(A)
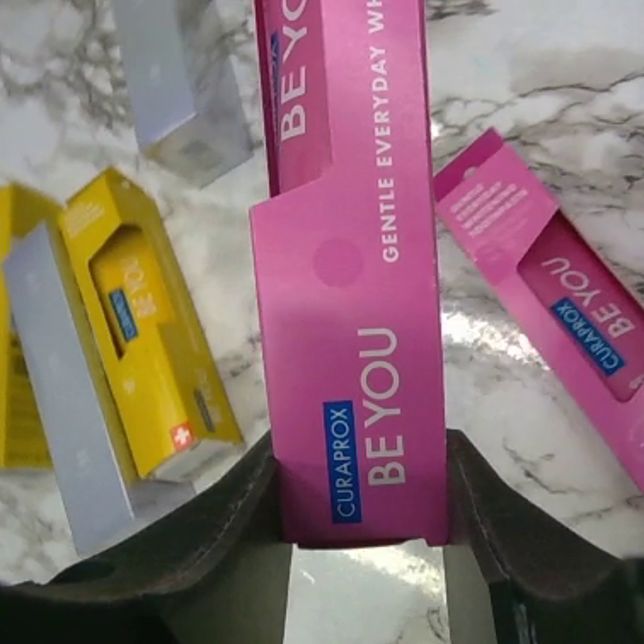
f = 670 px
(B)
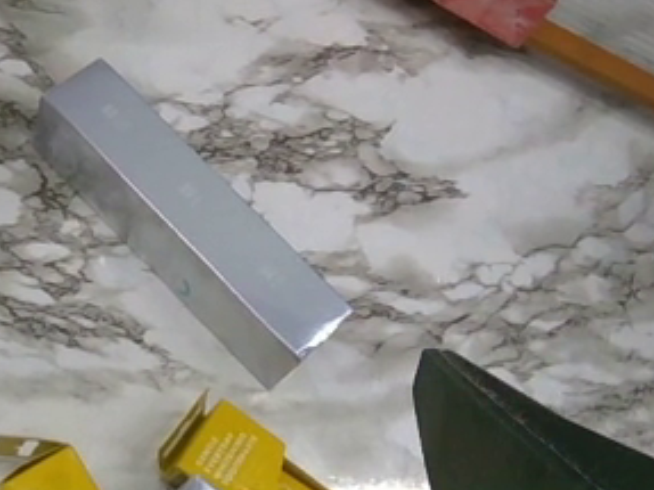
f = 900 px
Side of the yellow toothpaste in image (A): left.
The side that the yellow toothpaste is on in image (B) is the left.
